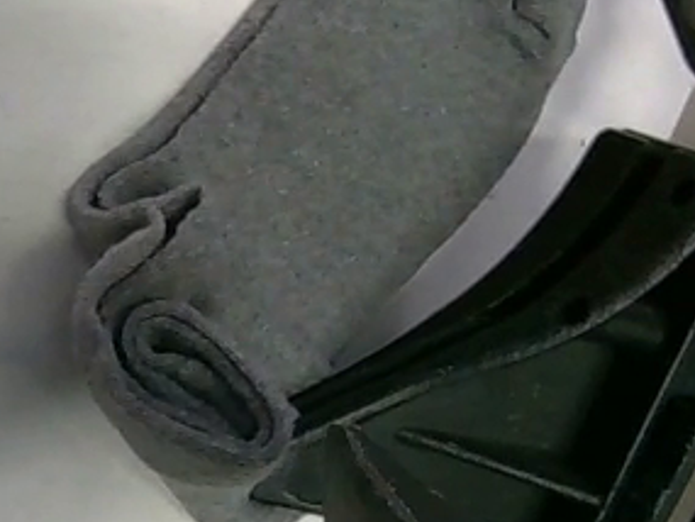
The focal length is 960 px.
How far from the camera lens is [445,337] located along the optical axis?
22.3 cm

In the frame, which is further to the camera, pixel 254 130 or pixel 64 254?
pixel 254 130

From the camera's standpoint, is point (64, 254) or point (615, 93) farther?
point (615, 93)

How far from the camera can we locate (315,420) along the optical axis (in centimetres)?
21.3

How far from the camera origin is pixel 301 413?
0.216 meters

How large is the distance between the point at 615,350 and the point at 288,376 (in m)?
0.072

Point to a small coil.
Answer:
(181, 357)

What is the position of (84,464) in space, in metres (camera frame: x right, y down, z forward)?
(-0.054, 0.042, 0.191)

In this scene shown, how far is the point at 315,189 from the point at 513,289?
52 mm

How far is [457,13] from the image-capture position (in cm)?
22.8

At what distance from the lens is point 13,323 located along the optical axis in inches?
6.63

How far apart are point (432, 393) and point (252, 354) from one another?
40 mm

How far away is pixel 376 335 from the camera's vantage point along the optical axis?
25.7 centimetres

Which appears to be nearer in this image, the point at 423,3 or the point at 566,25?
the point at 423,3

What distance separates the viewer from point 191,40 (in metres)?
0.183

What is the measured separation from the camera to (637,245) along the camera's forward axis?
0.213 metres

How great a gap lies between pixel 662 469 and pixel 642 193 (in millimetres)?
59

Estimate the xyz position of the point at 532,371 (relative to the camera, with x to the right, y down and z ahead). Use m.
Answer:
(0.040, 0.025, 0.218)
